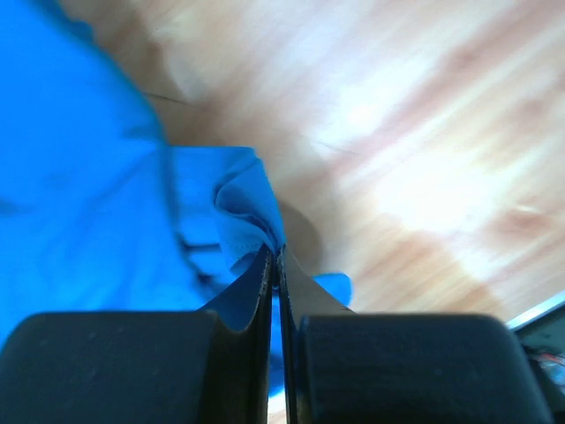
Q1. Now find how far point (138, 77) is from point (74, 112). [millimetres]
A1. It's about 35 mm.

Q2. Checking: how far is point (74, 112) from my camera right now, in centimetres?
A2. 16.4 cm, roughly.

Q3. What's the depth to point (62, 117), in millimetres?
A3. I'd say 166 mm.

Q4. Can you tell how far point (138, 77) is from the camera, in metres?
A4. That's 0.167 m.

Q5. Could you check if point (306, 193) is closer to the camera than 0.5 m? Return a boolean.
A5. True

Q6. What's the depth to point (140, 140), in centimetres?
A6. Its depth is about 17.1 cm.

